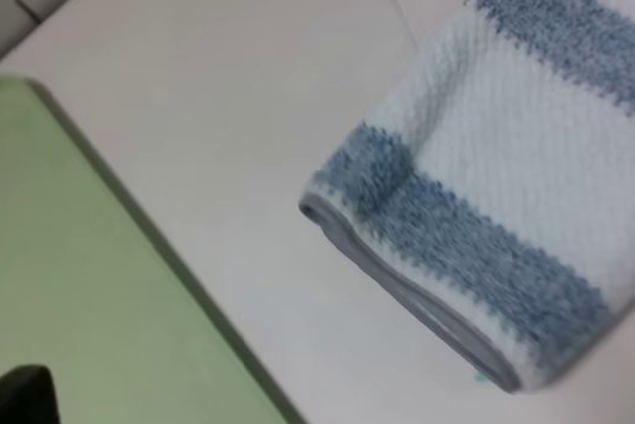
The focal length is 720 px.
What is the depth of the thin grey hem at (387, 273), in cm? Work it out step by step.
Physical size ≈ 14.5 cm
Edges: (301, 200), (520, 386)
Size in pixels = √((520 - 301)² + (386 - 200)²) = 287 px
Depth = focal length · physical size / size in pixels = 720 · 14.5 / 287 = 36.4 cm
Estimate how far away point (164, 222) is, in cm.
46.3
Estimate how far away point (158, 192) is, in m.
0.472
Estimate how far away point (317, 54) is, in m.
0.476
